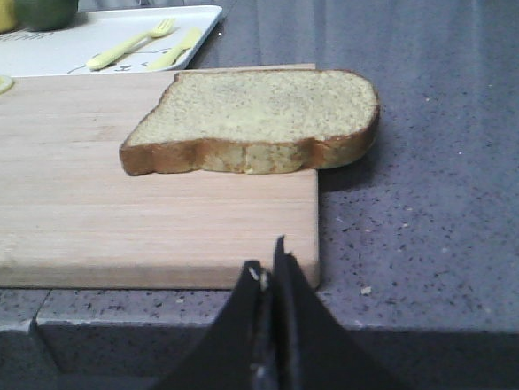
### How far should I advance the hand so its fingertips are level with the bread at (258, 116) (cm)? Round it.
16 cm

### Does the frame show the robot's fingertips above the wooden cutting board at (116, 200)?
no

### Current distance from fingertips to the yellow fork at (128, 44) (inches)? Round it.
17 in

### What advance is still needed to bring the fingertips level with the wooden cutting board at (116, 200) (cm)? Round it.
11 cm

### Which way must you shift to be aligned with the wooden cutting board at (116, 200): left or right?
left

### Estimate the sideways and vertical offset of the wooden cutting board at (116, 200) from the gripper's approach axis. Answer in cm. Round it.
left: 8 cm; down: 2 cm

